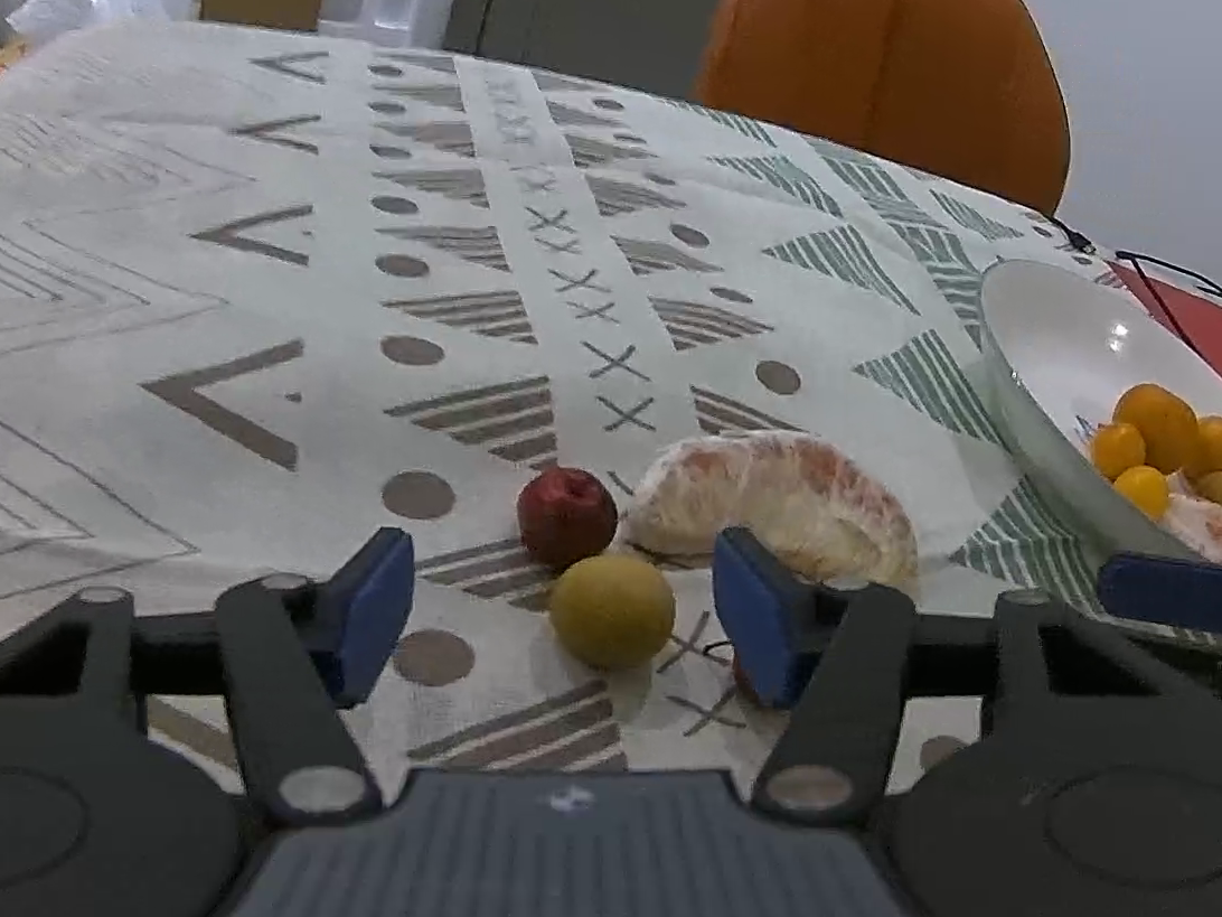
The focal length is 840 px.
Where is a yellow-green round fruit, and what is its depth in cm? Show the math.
Location: (611, 607)
Edges: (548, 612), (675, 612)
Apparent size = 675 - 548 = 127 px
True size ≈ 2.8 cm
Distance = focal length * true size / apparent size = 840 * 2.8 / 127 = 18.5 cm
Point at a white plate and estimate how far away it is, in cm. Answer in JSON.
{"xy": [1065, 339], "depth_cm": 35.9}
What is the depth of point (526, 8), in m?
1.586
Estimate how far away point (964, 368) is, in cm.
33.5
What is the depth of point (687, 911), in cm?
4.6
